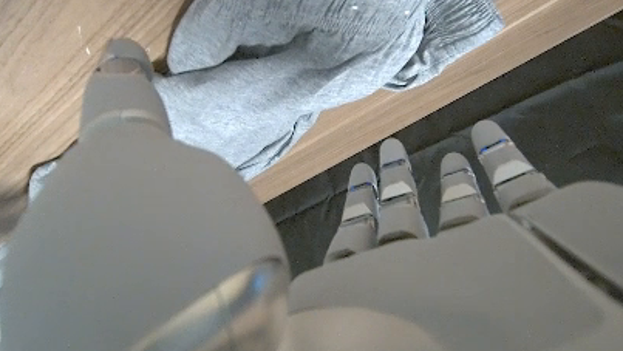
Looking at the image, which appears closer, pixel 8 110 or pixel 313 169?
pixel 8 110

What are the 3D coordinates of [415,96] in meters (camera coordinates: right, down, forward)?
(0.149, -0.106, 0.502)

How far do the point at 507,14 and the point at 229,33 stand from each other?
338mm

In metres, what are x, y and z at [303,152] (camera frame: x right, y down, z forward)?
(-0.013, -0.034, 0.534)

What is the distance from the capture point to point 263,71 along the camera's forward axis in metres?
0.22

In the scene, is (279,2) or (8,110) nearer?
(279,2)

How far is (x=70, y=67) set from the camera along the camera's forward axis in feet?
0.70

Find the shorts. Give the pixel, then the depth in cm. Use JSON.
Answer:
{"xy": [316, 30], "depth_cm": 21.4}

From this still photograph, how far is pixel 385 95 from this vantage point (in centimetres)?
45.7

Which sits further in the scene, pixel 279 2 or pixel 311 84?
pixel 311 84

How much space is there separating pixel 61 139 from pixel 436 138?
52.2 cm

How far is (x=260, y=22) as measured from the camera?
0.640 ft

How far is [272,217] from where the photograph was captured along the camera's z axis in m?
0.70

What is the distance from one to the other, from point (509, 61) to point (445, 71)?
4.95 inches

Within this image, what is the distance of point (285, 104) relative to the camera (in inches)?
9.93

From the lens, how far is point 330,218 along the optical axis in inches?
25.46

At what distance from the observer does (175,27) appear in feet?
0.72

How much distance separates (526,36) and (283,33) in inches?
15.91
